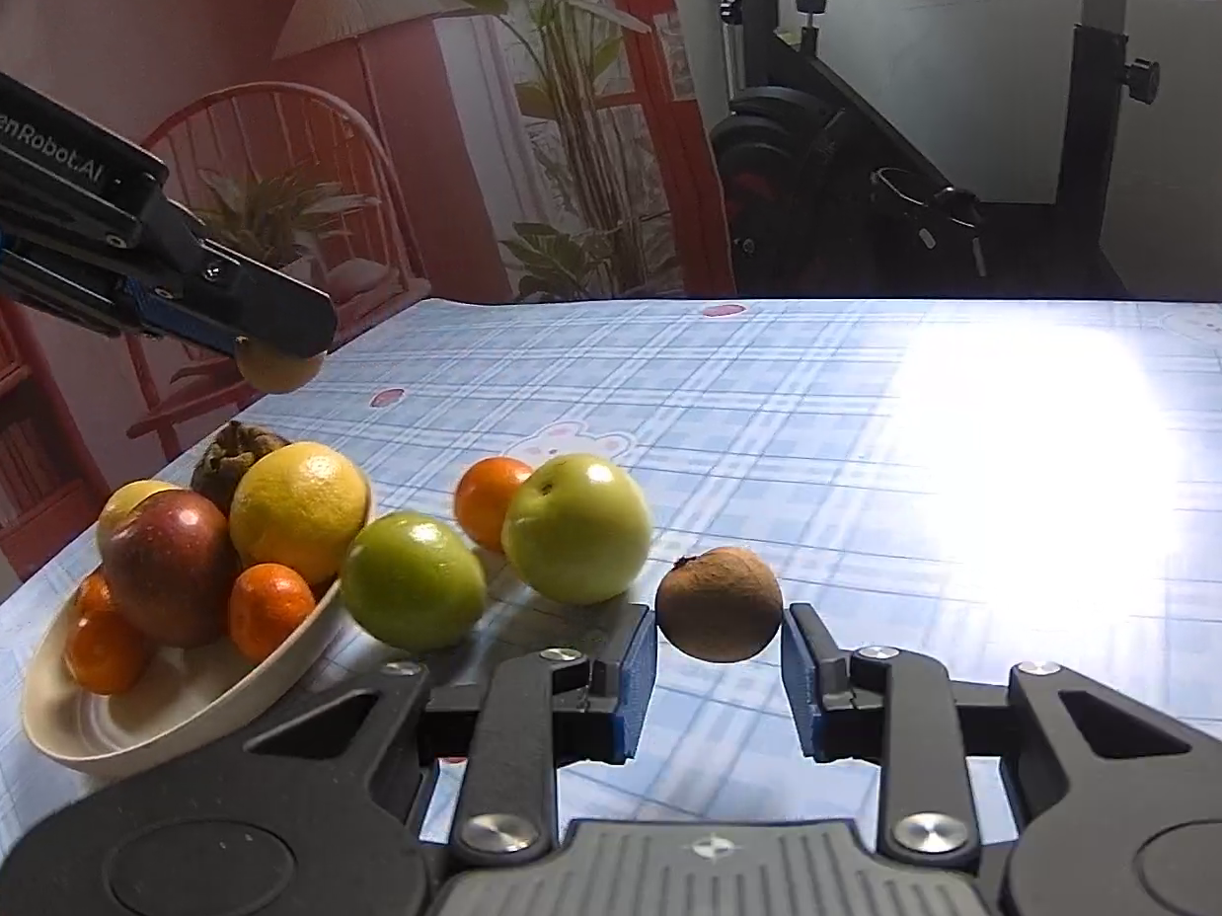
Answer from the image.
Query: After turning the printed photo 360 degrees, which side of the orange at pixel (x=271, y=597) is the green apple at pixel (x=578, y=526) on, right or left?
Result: right
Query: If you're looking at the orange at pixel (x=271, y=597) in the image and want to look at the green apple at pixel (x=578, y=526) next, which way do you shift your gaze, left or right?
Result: right
